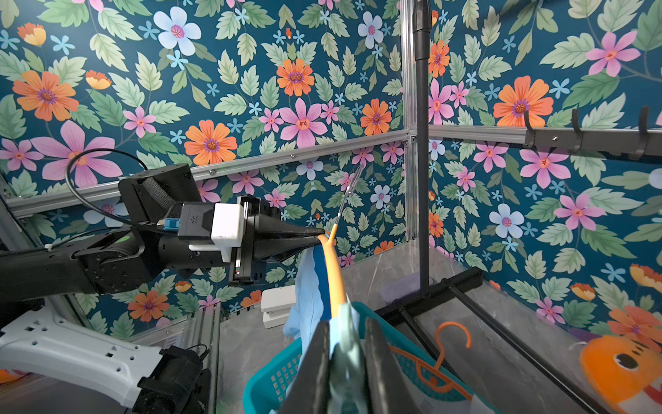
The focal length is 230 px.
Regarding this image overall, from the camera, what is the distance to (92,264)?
275 millimetres

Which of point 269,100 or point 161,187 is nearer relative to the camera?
point 161,187

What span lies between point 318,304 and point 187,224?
14.5cm

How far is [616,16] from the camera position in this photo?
1.122 feet

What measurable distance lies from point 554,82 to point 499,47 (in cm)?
14.2

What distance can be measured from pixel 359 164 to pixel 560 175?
506mm

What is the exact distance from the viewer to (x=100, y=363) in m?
0.349

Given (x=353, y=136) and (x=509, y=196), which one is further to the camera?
(x=353, y=136)

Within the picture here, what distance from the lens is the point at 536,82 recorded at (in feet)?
1.499

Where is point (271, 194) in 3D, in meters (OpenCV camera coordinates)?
(-0.213, -0.023, 0.702)

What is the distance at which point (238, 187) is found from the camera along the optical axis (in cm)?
66.0

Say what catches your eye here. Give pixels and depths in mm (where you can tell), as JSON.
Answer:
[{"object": "spare orange hanger", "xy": [440, 358]}, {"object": "pale green clothespin", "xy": [346, 344], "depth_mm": 77}]

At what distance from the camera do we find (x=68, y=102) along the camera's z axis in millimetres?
477

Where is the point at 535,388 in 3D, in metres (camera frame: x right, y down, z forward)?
(0.350, 0.316, 0.421)

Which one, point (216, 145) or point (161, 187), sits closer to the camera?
point (161, 187)

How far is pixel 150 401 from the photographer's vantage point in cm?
36.2

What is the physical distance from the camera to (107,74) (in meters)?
0.490

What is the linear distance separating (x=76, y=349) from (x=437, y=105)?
904 mm
